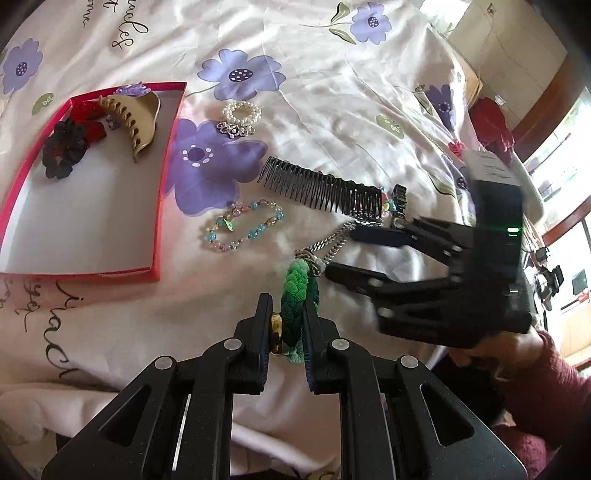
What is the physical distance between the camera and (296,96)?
1.096ft

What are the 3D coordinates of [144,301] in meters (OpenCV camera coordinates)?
(-0.095, 0.039, 0.130)

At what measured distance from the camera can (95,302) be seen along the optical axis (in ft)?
0.382

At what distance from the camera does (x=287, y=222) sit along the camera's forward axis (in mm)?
218

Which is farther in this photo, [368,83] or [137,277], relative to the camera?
[368,83]

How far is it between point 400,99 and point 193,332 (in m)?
0.698

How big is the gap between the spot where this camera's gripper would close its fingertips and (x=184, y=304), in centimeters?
6.8

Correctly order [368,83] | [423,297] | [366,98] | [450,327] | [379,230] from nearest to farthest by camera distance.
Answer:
[450,327], [423,297], [379,230], [366,98], [368,83]

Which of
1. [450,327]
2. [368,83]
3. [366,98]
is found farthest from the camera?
[368,83]

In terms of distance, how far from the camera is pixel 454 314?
0.108 meters

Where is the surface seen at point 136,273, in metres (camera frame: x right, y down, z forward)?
(-0.104, 0.021, 0.134)

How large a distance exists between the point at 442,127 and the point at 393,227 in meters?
0.590

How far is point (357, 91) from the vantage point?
0.400 meters

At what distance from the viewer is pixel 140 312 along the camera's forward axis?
4.82 inches

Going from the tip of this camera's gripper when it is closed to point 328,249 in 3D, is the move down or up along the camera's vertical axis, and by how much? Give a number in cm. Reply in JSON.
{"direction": "up", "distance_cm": 3.0}

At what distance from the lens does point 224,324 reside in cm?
14.2

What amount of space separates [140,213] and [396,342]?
256 mm

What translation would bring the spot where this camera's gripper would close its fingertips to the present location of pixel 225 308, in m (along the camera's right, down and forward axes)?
(-0.041, 0.010, 0.018)

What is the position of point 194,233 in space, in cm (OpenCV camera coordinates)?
(-8.0, -0.9, 19.0)

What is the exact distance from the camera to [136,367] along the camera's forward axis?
0.100 meters

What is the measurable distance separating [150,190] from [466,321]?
275 mm

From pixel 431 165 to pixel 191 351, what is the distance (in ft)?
1.551

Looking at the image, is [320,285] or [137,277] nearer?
[137,277]

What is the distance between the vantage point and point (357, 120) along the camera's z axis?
340mm

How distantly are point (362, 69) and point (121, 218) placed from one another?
65.0 centimetres

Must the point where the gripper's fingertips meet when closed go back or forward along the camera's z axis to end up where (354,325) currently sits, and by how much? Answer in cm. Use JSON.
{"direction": "forward", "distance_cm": 3.7}

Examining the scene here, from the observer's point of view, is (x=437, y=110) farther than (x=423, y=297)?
Yes
